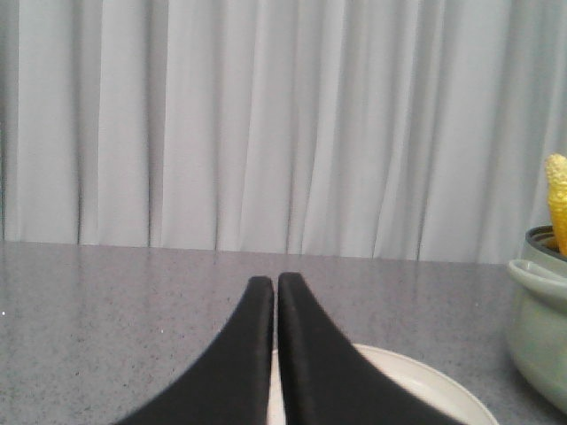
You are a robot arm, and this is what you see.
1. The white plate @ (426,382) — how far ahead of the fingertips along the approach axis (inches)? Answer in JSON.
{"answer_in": 7.2}
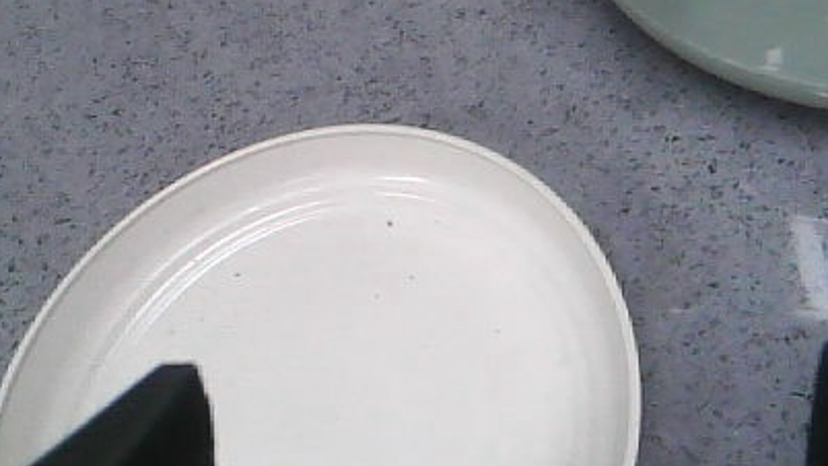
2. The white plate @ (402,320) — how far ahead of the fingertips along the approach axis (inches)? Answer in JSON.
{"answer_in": 7.3}
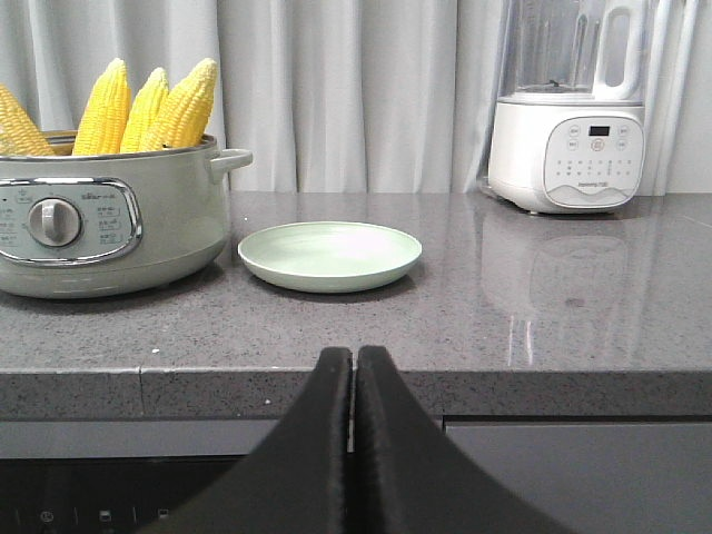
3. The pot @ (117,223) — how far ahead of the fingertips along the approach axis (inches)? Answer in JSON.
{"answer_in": 13.4}
